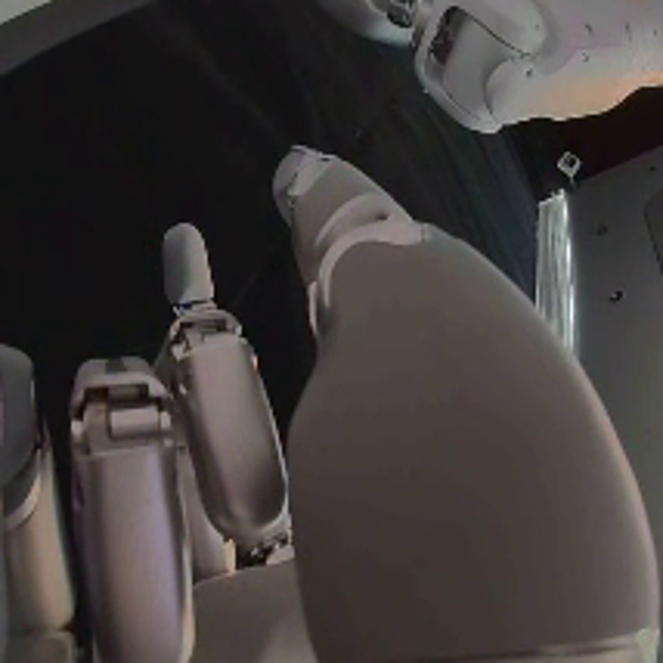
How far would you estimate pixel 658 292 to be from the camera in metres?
1.744

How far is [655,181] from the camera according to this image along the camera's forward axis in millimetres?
2095

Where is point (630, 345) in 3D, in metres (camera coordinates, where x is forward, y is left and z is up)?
(1.721, -1.425, -0.060)

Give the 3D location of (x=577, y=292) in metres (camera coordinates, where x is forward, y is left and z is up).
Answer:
(2.114, -1.371, 0.165)

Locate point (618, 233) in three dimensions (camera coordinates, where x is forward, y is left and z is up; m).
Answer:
(2.122, -1.686, 0.445)

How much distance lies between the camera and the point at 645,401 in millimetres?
1526

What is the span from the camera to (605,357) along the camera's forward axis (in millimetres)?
1784

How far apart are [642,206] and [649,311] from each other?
26.89 inches

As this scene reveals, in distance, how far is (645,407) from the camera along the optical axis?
1512mm

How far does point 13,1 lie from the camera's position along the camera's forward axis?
17.3 cm

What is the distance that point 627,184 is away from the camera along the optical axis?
2243 mm

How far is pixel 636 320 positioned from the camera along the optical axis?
1.765m

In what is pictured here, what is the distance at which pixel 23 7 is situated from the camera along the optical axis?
18.5cm
